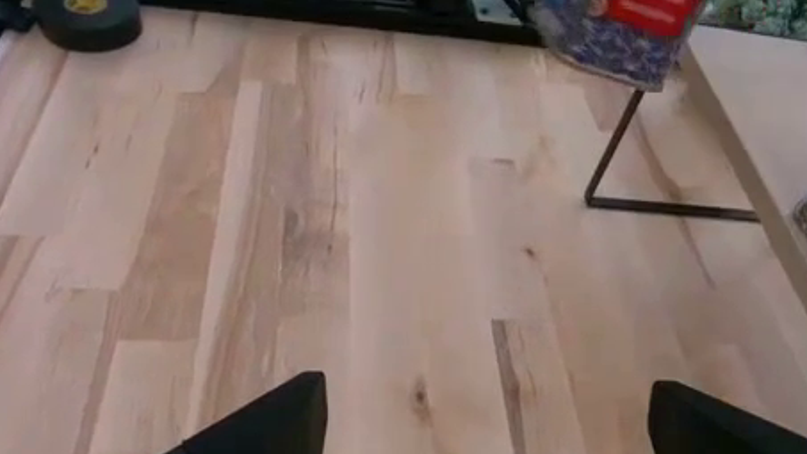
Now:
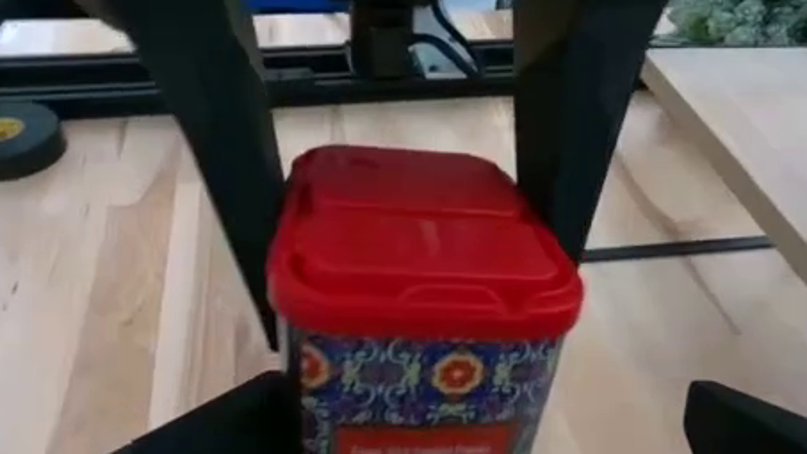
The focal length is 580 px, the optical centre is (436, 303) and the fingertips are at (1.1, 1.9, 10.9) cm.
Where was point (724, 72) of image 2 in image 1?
[742, 54]
